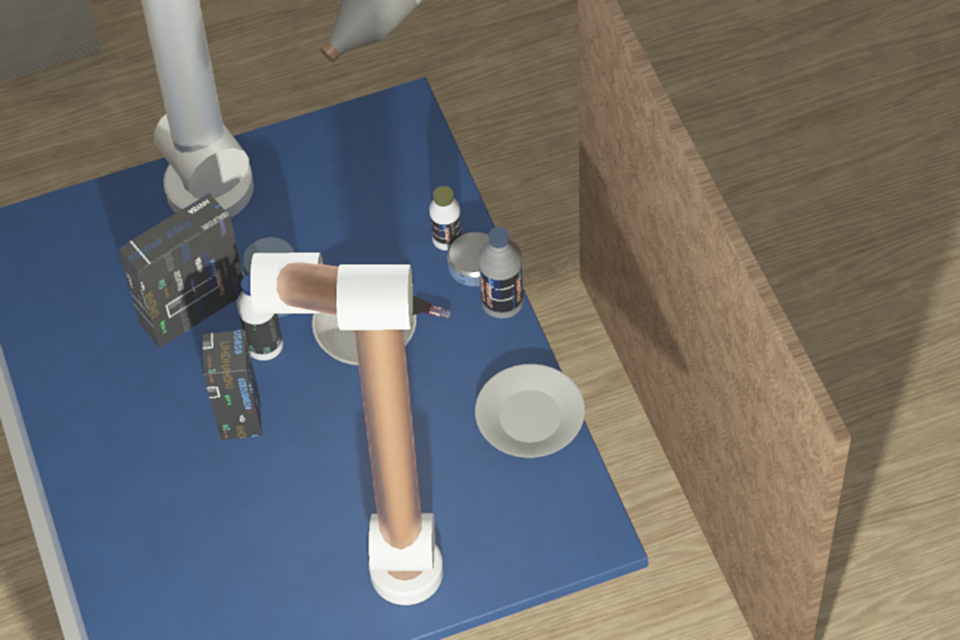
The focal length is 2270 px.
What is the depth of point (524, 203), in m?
4.519
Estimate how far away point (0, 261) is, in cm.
357.6
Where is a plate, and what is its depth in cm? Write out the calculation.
Location: (530, 410)
Edge pixels: (476, 410), (584, 410)
Span in pixels = 584 - 476 = 108 px
Physical span ≈ 16.0 cm
Depth = focal length · physical span / span in pixels = 2270 · 16.0 / 108 = 336.3 cm
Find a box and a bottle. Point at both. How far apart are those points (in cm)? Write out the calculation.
Box: pixel (231, 384), depth ≈ 325.4 cm
Bottle: pixel (500, 275), depth ≈ 338.4 cm
Difference in the image plane ≈ 41.8 cm
Depth difference = 338.4 - 325.4 = 13.0 cm
Distance = √(difference in the image plane² + depth difference²) = √(41.8² + 13.0²) = 43.8 cm
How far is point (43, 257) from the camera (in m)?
3.577
